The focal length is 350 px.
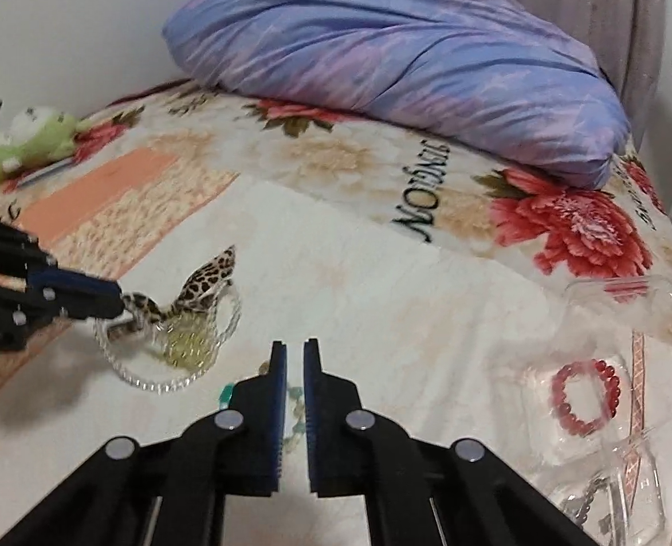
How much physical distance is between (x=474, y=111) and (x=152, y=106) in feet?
1.996

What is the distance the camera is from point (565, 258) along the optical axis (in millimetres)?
320

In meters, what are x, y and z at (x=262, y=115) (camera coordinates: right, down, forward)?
(-0.115, -0.258, 0.524)

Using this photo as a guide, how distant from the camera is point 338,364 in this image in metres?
0.238

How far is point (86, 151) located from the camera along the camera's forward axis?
450 mm

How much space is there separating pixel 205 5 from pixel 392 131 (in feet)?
1.417

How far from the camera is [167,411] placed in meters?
0.203

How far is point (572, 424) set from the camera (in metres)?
0.196

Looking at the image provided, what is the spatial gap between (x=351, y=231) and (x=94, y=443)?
0.908ft

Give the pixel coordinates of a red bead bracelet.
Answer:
(586, 396)

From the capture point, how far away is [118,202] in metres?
0.340

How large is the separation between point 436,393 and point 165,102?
0.712 metres

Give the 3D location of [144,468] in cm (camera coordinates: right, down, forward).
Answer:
(-4.1, 4.5, 6.1)

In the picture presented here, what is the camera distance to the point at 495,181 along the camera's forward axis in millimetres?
427

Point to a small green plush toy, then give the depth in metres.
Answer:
[27, 144], 0.381 metres

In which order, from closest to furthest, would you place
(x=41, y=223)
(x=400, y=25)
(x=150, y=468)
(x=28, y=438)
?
(x=150, y=468), (x=28, y=438), (x=41, y=223), (x=400, y=25)

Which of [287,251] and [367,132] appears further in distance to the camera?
[367,132]

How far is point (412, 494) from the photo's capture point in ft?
0.186

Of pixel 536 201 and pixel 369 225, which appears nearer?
pixel 369 225
